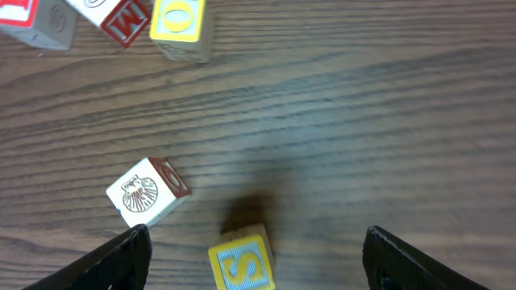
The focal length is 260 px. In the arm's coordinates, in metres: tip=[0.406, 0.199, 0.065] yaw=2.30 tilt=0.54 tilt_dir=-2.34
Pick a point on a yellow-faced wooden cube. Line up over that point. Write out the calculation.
Yellow-faced wooden cube: at (240, 257)
Going straight down, the gripper lands at: (260, 211)
Gap right in the picture ~ -0.009 m
Gap up in the picture ~ -0.019 m
Picture right, in the arm's axes = (cos(yaw), sin(yaw)) = (cos(2.30), sin(2.30)) = (-0.666, 0.746)
Picture up, in the arm's axes = (-sin(yaw), cos(yaw)) = (-0.746, -0.666)
Move = gap right * picture right + gap up * picture up = -0.009 * (-0.666, 0.746) + (-0.019) * (-0.746, -0.666) = (0.020, 0.006) m
Target = tip + move = (0.406, 0.199) + (0.020, 0.006) = (0.426, 0.205) m
Distance to move = sqrt(0.020**2 + 0.006**2) = 0.021 m
Lined up already (within 0.02 m)? 0.021 >= 0.02, so no
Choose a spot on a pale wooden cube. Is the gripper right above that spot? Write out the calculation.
Pale wooden cube: at (147, 192)
Going straight down, the gripper lands at: (260, 211)
Gap right in the picture ~ -0.061 m
Gap up in the picture ~ 0.013 m
Picture right, in the arm's axes = (cos(yaw), sin(yaw)) = (cos(2.30), sin(2.30)) = (-0.666, 0.746)
Picture up, in the arm's axes = (-sin(yaw), cos(yaw)) = (-0.746, -0.666)
Move = gap right * picture right + gap up * picture up = -0.061 * (-0.666, 0.746) + 0.013 * (-0.746, -0.666) = (0.031, -0.054) m
Target = tip + move = (0.406, 0.199) + (0.031, -0.054) = (0.437, 0.145) m
Distance to move = sqrt(0.031**2 + (-0.054)**2) = 0.062 m
Lined up (within 0.02 m)? 0.062 >= 0.02, so no
